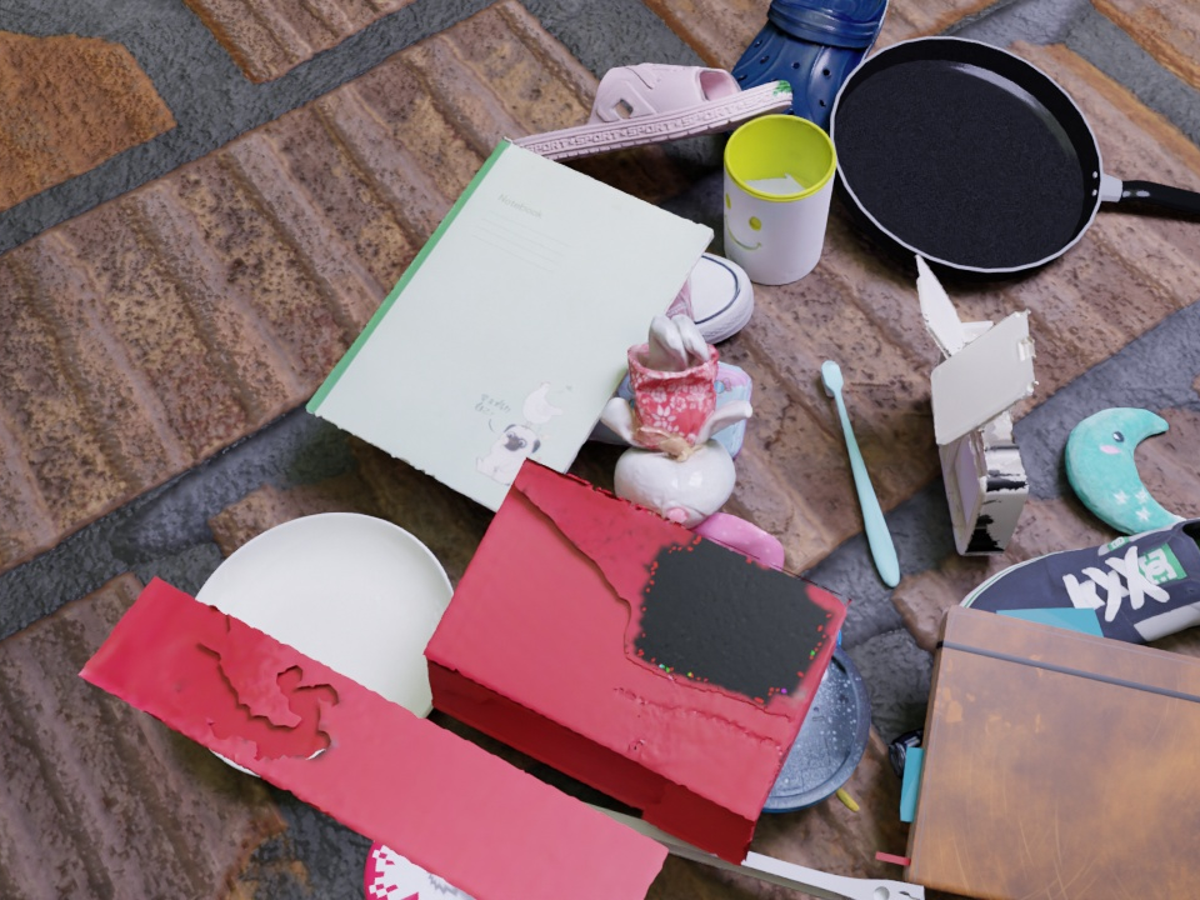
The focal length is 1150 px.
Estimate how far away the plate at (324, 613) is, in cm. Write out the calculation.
Opposite edges: (202, 584), (432, 706)
Physical size across the line of sight ~ 17.2 cm
Size in pixels = sqrt((432 - 202)**2 + (706 - 584)**2) = 260 px
Distance = focal length * physical size / size in pixels = 1150 * 17.2 / 260 = 76.1 cm
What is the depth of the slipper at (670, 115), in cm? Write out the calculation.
Opposite edges: (512, 142), (792, 90)
Physical size across the line of sight ~ 22.4 cm
Size in pixels = sqrt((792 - 512)**2 + (142 - 90)**2) = 285 px
Distance = focal length * physical size / size in pixels = 1150 * 22.4 / 285 = 90.4 cm
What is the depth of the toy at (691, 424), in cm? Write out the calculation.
Opposite edges: (659, 315), (781, 568)
Physical size across the line of sight ~ 18.5 cm
Size in pixels = sqrt((781 - 659)**2 + (568 - 315)**2) = 281 px
Distance = focal length * physical size / size in pixels = 1150 * 18.5 / 281 = 75.7 cm
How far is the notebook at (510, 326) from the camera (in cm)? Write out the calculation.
Opposite edges: (602, 181), (422, 472)
Physical size across the line of sight ~ 23.7 cm
Size in pixels = sqrt((602 - 422)**2 + (472 - 181)**2) = 342 px
Distance = focal length * physical size / size in pixels = 1150 * 23.7 / 342 = 79.7 cm
